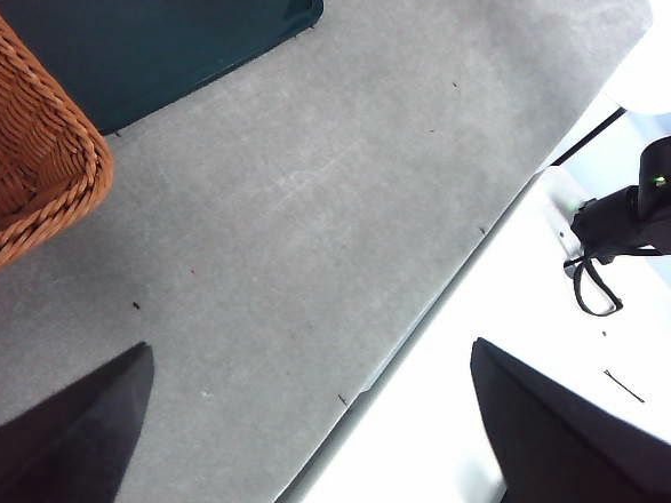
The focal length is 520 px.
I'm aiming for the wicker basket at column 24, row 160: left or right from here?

left

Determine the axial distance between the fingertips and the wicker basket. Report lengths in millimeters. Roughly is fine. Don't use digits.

two hundred seven millimetres

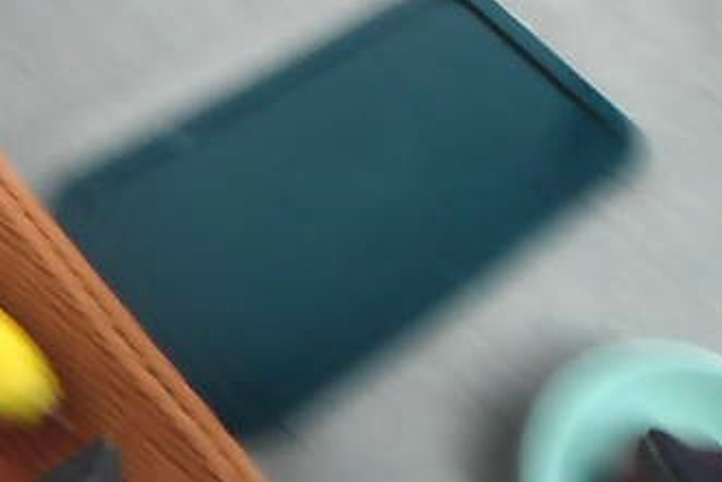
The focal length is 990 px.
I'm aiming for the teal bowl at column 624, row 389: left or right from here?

right

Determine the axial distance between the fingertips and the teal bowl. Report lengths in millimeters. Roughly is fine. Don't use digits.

two hundred sixty-five millimetres

